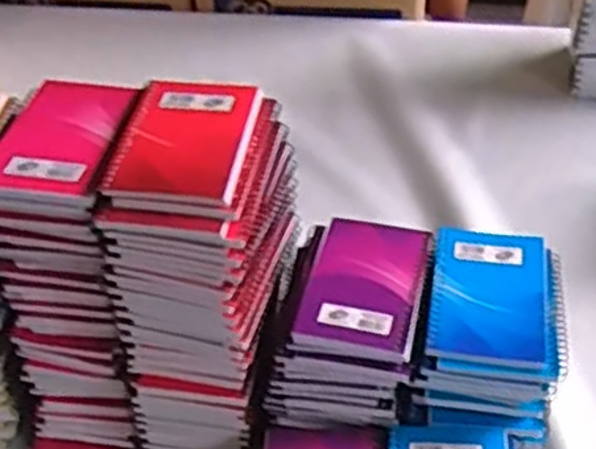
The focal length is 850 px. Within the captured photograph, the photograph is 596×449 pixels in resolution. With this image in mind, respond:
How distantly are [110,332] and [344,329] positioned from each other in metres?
0.174

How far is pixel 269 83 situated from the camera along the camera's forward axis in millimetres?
1192

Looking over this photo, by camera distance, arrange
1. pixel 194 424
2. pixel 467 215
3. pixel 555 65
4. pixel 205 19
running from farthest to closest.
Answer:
pixel 205 19, pixel 555 65, pixel 467 215, pixel 194 424

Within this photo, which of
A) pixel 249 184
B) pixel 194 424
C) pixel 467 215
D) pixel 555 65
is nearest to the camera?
pixel 249 184

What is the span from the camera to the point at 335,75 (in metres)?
1.200

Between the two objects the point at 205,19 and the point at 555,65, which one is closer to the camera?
the point at 555,65

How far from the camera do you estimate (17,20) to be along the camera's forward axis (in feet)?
4.627

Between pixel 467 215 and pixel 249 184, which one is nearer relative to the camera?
pixel 249 184

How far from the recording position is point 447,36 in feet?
4.127

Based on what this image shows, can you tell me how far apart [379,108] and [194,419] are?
2.010 ft

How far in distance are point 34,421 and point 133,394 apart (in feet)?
0.452

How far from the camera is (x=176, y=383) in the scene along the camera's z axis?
612 millimetres

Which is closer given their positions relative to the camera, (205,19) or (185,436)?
(185,436)

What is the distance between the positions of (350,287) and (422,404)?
102 millimetres

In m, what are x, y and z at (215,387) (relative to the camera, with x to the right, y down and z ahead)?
(-0.060, 0.119, 0.610)

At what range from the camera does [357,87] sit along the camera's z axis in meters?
1.176

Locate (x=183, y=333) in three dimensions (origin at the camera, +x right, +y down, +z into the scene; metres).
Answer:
(-0.079, 0.075, 0.580)

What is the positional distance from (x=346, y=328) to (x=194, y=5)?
906mm

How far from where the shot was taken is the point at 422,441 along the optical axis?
1.930 feet

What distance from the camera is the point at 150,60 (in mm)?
1262

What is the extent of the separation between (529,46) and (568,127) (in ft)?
0.571

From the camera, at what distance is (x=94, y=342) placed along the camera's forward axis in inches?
24.97

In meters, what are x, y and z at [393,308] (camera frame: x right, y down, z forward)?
(0.069, 0.061, 0.612)
